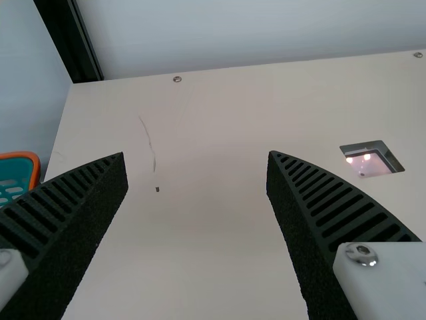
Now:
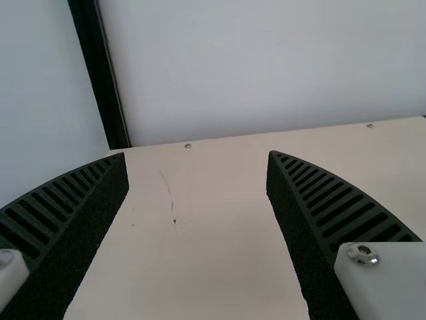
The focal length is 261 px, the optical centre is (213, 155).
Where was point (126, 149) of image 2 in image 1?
[96, 82]
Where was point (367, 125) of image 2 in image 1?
[415, 54]
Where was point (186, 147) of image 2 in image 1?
[174, 80]
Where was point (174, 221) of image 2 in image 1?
[157, 188]
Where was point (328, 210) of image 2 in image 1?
on the gripper
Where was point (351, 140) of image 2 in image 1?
[390, 74]
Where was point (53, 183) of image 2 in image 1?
on the gripper
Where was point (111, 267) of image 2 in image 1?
hidden
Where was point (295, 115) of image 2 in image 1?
[319, 38]
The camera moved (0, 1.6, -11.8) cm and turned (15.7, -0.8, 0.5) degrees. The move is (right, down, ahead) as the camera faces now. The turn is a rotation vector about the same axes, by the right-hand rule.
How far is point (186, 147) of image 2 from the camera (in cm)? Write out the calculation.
In image 1: (174, 80)
Lens distortion: small
With the camera's turn undone = (174, 80) rotated by (-15.7, 0.8, -0.5) degrees = (179, 154)
Disparity in x = 179 - 186 = -7 px, too small to triangulate
Depth ≈ 54.6 cm
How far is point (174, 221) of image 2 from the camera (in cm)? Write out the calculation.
In image 1: (157, 188)
Lens distortion: small
With the camera's turn undone = (157, 188) rotated by (-15.7, 0.8, -0.5) degrees = (157, 266)
Disparity in y = 266 - 221 = 45 px
Pixels from centre = 266 - 155 = 111 px
Depth = (focal length * move down - pixels from centre * move ahead) / disparity = (261 * 1.6 - 111 * (-11.8)) / 45 = (417.6 - (-1309.8)) / 45 = 1727.4 / 45 = 38.4 cm
